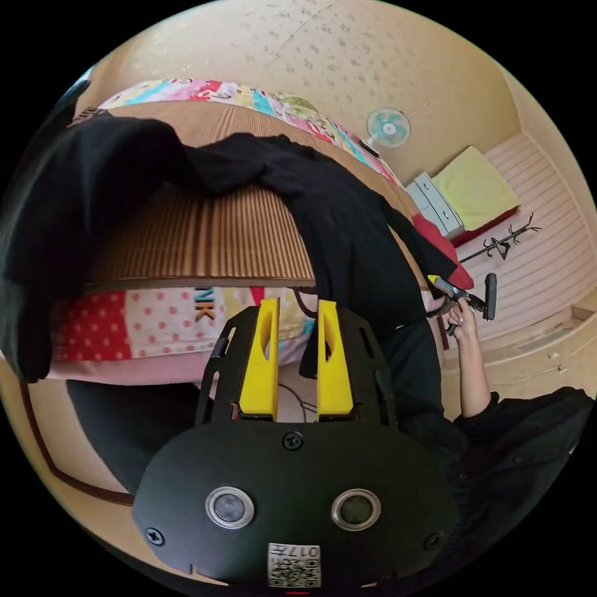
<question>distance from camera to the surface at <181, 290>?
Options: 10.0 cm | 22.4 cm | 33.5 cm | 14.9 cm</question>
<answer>22.4 cm</answer>
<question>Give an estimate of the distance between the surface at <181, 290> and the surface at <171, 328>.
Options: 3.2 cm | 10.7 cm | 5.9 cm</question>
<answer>5.9 cm</answer>
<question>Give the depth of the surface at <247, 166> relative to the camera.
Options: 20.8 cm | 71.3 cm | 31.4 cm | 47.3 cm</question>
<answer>31.4 cm</answer>
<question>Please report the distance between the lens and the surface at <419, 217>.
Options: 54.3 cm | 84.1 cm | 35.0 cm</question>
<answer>84.1 cm</answer>
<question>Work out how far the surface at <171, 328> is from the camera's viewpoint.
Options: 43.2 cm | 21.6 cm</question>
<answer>21.6 cm</answer>
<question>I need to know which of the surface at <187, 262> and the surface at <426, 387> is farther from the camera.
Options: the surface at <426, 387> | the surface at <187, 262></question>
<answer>the surface at <426, 387></answer>
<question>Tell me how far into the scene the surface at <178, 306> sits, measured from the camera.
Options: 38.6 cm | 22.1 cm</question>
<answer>22.1 cm</answer>
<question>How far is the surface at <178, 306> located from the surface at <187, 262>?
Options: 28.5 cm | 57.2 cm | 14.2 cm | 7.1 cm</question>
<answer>7.1 cm</answer>
